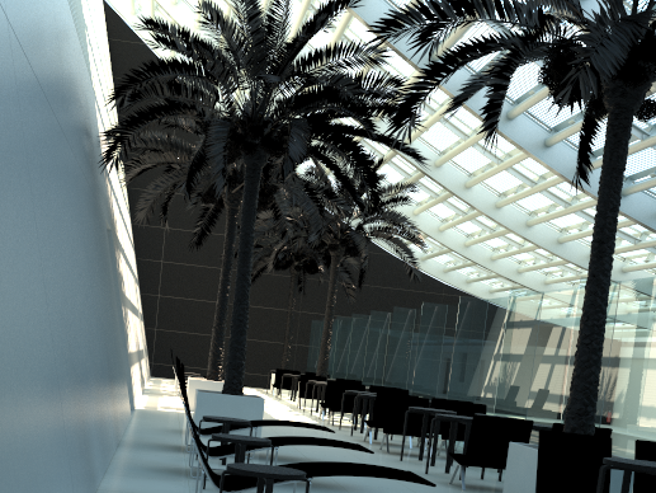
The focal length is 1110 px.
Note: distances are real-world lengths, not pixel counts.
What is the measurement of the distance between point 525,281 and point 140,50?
16.2 metres

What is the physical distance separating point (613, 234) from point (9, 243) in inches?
292

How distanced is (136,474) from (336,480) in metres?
2.47

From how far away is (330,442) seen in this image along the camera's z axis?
11.3m

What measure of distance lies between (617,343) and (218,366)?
34.1ft

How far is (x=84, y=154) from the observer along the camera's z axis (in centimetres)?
1457

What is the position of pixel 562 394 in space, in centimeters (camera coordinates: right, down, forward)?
(324, 202, 1534)

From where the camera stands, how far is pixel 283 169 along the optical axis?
1524cm

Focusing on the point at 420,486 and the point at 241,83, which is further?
the point at 241,83

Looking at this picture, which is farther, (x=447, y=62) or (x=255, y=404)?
(x=255, y=404)

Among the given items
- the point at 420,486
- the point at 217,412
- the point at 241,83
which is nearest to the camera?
the point at 420,486

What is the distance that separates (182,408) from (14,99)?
16.1 m

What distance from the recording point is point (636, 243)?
2728cm

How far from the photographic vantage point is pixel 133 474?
34.4ft

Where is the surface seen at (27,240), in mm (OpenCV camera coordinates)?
(-1778, -35, 6637)

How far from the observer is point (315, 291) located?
41.8m

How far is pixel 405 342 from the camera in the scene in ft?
82.6

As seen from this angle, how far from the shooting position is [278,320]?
41.6 metres

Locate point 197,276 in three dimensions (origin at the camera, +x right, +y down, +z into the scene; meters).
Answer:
(-4.80, 1.09, 41.27)

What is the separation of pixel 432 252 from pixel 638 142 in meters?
19.6

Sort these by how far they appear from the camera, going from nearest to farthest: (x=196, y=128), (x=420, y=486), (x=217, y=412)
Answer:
1. (x=420, y=486)
2. (x=217, y=412)
3. (x=196, y=128)

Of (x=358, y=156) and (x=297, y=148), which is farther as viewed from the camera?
(x=358, y=156)

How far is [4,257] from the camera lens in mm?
5527
